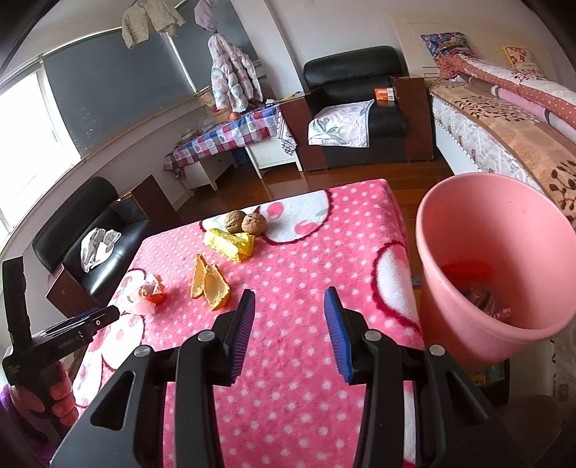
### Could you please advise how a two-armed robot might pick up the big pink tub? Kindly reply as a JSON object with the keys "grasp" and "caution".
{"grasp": "hold the rim on opposite sides with both arms", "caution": "keep it upright so the things inside don't spill"}

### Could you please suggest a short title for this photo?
Attic room with a table

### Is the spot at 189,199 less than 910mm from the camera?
no

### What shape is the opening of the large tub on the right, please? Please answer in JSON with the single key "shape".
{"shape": "round"}

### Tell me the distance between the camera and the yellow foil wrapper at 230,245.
293mm

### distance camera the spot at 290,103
1208mm

